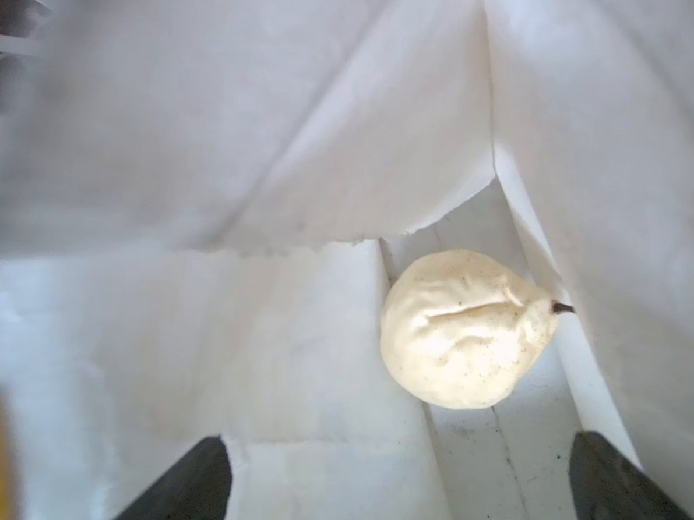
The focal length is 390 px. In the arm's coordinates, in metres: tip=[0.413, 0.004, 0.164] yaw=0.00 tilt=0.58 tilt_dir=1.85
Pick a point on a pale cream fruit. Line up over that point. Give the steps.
Pale cream fruit: at (469, 325)
Where the gripper would land: (428, 370)
Offset right in the image ≈ 0.018 m
Offset up in the image ≈ 0.019 m
Image right, in the arm's axes = (cos(yaw), sin(yaw)) = (cos(0.00), sin(0.00)) = (1.000, 0.000)
Image up, in the arm's axes = (-sin(yaw), cos(yaw)) = (0.000, 1.000)
Move = offset right × image right + offset up × image up = 0.018 × (1.000, 0.000) + 0.019 × (0.000, 1.000) = (0.018, 0.019) m
New position = tip + move = (0.413, 0.004) + (0.018, 0.019) = (0.431, 0.023) m
Distance to move = √(0.018² + 0.019²) = 0.026 m
Lined up to begin with (within 0.02 m)? 0.026 ≥ 0.02, so no
